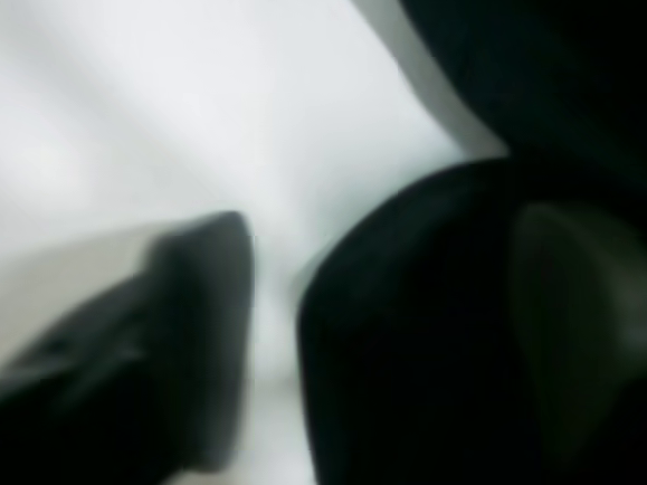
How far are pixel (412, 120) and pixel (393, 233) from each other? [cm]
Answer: 2.5
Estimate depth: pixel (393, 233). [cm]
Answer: 9.8
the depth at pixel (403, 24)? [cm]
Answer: 11.4
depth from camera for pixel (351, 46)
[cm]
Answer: 11.5
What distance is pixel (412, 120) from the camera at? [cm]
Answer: 11.2
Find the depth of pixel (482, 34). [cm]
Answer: 9.6
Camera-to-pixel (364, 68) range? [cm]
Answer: 11.4
